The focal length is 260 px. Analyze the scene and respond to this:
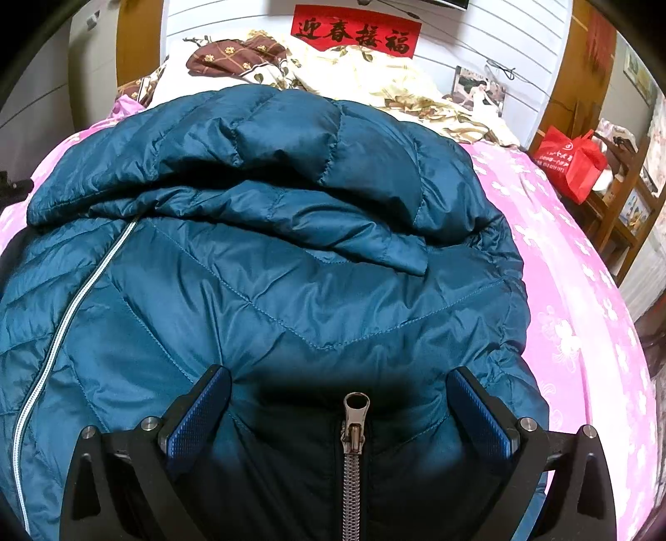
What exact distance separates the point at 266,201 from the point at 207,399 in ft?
0.349

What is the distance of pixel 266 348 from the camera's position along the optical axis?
0.100 m

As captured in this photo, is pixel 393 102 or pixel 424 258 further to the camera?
pixel 393 102

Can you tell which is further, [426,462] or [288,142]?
[288,142]

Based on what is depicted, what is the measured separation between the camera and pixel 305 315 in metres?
0.112

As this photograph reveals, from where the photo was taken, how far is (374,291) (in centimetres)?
12.2

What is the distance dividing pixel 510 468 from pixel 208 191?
190mm

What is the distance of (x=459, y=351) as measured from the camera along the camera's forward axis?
10.5 cm

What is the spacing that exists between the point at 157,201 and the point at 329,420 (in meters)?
0.163

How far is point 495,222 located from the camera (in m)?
0.154

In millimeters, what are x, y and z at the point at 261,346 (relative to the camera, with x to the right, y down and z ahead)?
(-30, 21, 100)

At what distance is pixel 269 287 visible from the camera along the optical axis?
0.117 m

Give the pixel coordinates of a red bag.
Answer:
(570, 162)

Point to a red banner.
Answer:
(354, 35)

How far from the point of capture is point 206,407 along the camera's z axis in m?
0.074

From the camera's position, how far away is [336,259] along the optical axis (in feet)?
0.445

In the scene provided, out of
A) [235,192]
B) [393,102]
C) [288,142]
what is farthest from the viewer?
[393,102]

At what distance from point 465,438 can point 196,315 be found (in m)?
0.126

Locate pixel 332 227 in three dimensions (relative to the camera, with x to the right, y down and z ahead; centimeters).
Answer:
(-0.2, -3.6, 13.4)
